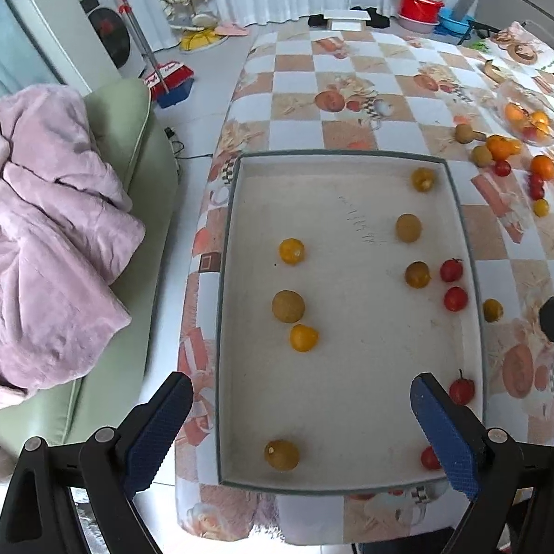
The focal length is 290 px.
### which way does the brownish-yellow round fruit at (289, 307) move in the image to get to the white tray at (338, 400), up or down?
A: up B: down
B: down

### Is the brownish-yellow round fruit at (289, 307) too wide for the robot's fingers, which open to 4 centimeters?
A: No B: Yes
A: No

